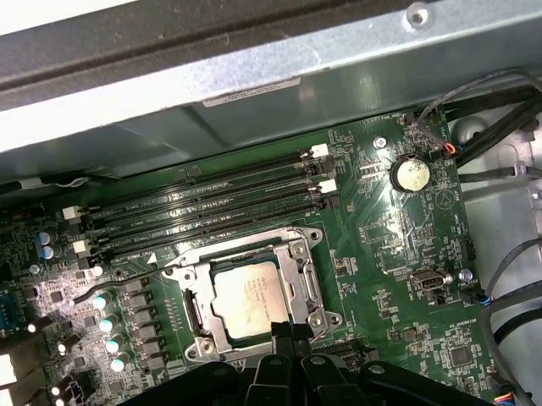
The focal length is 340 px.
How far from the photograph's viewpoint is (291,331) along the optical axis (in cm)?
14.4

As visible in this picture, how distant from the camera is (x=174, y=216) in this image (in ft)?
0.680

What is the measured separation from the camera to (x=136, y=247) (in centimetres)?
20.9

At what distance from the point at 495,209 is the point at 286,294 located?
0.501ft

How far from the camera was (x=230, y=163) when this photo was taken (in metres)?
0.206

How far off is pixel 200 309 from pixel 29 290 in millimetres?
111

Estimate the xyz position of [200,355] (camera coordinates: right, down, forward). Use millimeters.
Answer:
(-44, 93, 209)

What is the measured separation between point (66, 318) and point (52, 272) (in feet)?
0.101

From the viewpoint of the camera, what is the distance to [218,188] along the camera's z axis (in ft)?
0.675

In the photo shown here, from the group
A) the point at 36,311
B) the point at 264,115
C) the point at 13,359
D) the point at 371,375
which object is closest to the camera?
the point at 371,375

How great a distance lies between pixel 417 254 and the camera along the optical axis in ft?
0.691

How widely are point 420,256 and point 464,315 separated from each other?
49 millimetres

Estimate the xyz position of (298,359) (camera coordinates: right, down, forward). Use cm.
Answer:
(1.0, 5.5, 12.1)

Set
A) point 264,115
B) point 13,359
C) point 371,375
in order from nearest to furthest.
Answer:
1. point 371,375
2. point 264,115
3. point 13,359

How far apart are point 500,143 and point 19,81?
0.261 m

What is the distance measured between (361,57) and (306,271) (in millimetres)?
160

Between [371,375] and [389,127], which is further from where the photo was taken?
[389,127]

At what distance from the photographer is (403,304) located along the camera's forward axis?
21.3 cm

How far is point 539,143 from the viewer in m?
0.217

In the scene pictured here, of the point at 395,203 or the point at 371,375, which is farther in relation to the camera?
the point at 395,203

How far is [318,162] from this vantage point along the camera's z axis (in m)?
0.196

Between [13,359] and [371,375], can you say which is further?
[13,359]

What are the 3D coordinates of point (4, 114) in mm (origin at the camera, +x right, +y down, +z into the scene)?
(-47, -16, 58)
